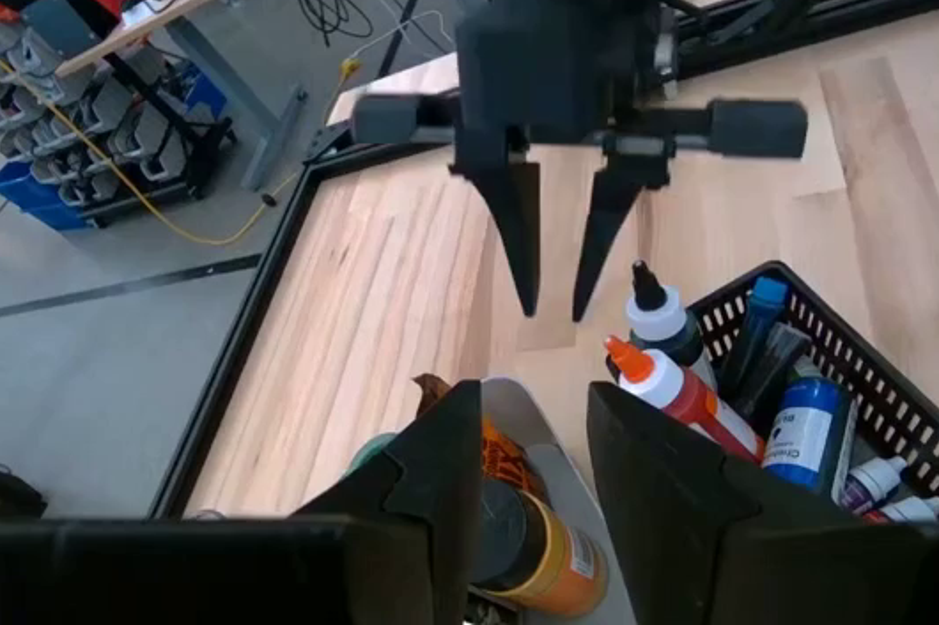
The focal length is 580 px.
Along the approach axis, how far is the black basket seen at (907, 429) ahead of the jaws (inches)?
5.4 in
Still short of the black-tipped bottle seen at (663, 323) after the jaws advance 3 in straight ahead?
Yes
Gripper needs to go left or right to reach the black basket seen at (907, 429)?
Right
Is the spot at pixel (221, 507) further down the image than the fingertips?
Yes
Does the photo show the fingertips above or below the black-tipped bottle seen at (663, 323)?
Below
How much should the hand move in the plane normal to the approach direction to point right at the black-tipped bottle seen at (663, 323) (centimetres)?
Right 7.3 cm / down 4.1 cm
